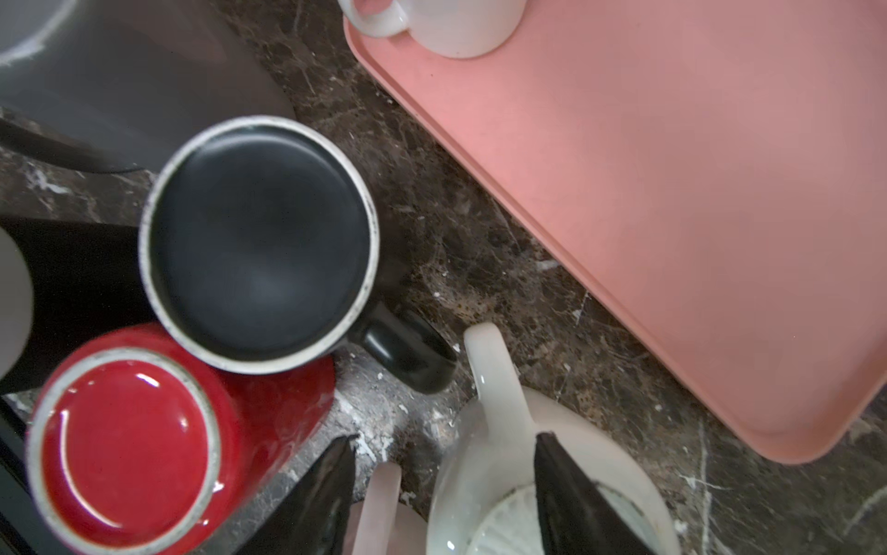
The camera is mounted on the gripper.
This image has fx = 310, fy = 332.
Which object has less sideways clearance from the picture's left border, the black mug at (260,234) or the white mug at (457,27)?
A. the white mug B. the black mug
B
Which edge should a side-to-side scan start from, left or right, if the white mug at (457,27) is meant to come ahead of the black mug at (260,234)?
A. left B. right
B
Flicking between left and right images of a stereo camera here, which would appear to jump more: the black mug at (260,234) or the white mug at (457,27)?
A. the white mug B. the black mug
B
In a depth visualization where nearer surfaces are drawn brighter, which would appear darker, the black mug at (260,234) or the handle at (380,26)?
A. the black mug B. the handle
B
